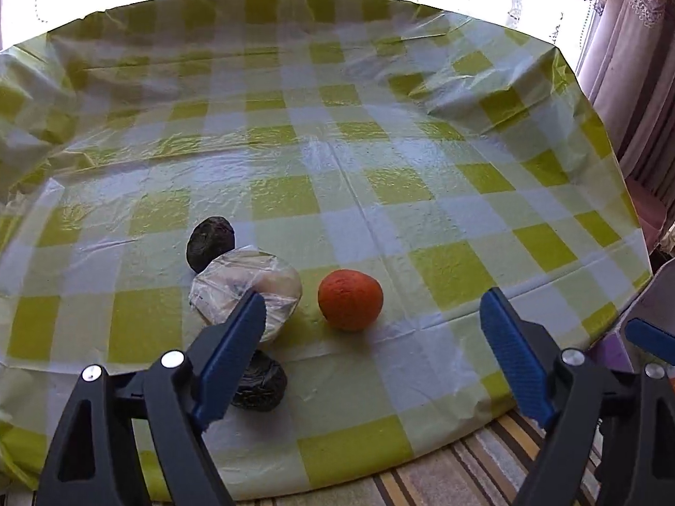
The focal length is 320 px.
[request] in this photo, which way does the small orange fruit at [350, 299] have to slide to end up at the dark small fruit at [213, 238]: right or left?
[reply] Left
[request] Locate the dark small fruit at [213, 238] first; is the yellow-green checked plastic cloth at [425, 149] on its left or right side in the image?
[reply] Right
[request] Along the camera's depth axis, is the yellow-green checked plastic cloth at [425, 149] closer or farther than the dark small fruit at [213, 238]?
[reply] Farther
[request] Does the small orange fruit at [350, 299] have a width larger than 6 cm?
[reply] No
